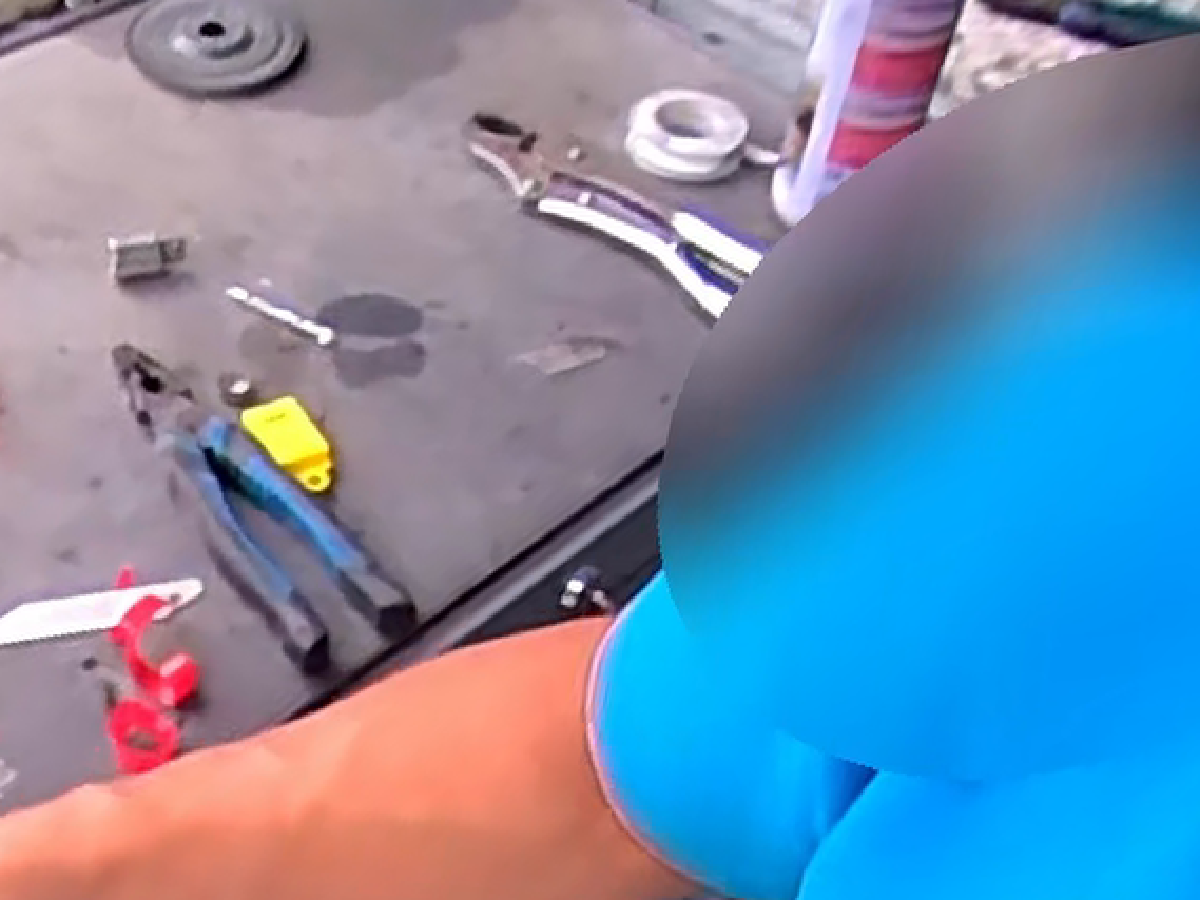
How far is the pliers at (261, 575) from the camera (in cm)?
67.9
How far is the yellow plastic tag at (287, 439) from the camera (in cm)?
70.3
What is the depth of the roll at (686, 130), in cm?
87.3
